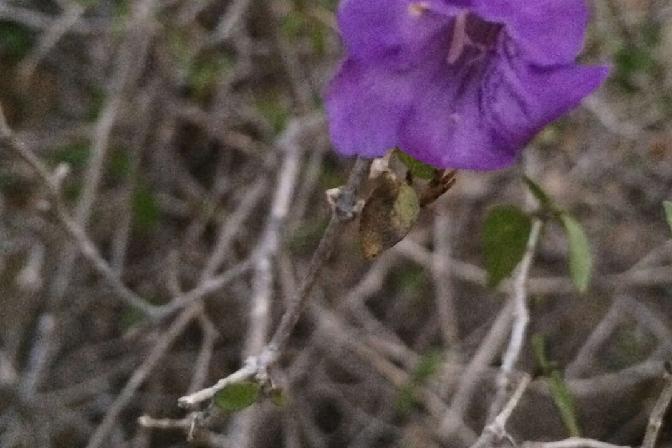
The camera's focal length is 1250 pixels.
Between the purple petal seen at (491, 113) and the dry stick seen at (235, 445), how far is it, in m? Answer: 0.124 m
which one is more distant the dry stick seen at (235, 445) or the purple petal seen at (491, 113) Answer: the dry stick
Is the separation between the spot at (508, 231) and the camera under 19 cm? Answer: no
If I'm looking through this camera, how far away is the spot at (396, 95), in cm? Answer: 21.8 cm
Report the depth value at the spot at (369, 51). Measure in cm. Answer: 21.7 cm
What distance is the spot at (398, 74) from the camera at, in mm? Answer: 225 mm
